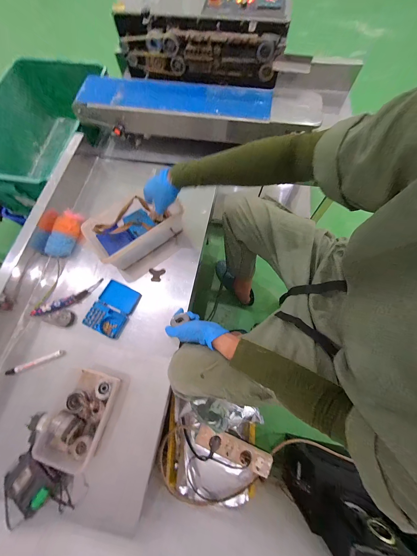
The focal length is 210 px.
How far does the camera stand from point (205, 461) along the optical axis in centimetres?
64.7

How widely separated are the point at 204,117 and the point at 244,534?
1187 mm

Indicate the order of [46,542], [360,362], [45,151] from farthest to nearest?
[45,151] > [46,542] > [360,362]

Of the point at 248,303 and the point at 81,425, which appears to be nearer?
the point at 81,425

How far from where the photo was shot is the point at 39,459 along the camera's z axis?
454mm

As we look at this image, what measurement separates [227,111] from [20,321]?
870mm

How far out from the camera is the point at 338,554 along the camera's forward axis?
53.6 centimetres

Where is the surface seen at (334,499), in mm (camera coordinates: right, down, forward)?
(364, 643, 614)

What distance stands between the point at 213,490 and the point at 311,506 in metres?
0.306

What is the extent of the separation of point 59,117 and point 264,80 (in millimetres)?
963

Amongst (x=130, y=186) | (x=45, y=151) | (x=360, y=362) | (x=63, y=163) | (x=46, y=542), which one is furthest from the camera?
(x=45, y=151)

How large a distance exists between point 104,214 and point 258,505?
1.091m

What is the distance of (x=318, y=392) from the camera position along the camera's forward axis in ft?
1.258

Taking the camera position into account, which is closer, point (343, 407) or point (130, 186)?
point (343, 407)

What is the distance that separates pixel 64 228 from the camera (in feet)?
2.134

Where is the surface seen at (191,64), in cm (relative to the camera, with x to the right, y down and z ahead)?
(-5.6, -70.0, 69.6)

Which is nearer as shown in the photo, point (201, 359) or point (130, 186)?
point (201, 359)

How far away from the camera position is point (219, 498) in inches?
24.49

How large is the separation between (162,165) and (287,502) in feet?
4.109

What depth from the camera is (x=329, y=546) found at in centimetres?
56.3

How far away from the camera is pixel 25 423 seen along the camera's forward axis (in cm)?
51.2

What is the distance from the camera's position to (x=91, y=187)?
78.5 centimetres

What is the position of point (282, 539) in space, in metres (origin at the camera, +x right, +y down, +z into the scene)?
(0.200, 0.711, 0.575)
